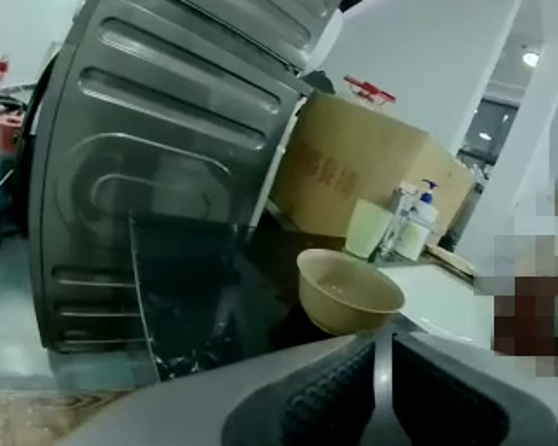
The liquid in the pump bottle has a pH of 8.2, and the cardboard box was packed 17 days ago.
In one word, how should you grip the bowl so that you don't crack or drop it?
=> Gently
When you look at this photo, can you tell me which of the two, the point at (x=208, y=360) or the point at (x=170, y=201), is positioned farther away from the camera that took it?
=> point at (x=170, y=201)
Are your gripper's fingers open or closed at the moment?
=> Closed, or nearly so
Work out how far the point at (x=270, y=218) is from the camera's viewpoint. (Unit: mm) No need to be exact. Number only.
=> 1151
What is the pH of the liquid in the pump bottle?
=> A pH of 8.2
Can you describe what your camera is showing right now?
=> A beige bowl sits just beyond my gripper near a dark, glossy surface. Behind it are a pale green cup, a bottle with a blue pump top and a large brown cardboard box. A big grey panel with raised ridges stands on the left, and the whole view is tilted.
Compared with the point seen at (x=351, y=180), is the point at (x=412, y=306) farther from the camera?
=> No.
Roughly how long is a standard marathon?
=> A standard marathon is about 42.2 kilometres long.
